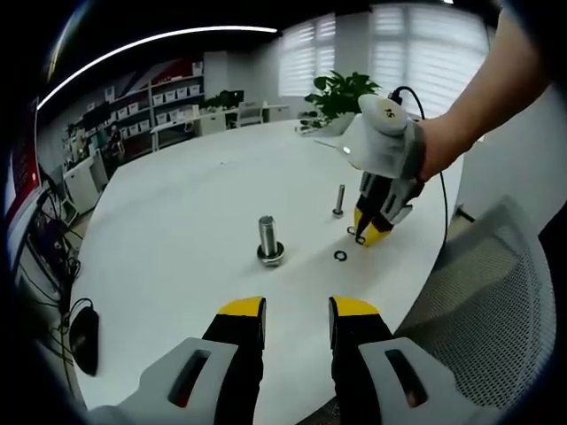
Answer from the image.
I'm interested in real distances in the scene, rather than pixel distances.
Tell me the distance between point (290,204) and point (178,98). 6.00 metres.
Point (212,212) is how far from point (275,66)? 4.99 metres.
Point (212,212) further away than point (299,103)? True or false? False.
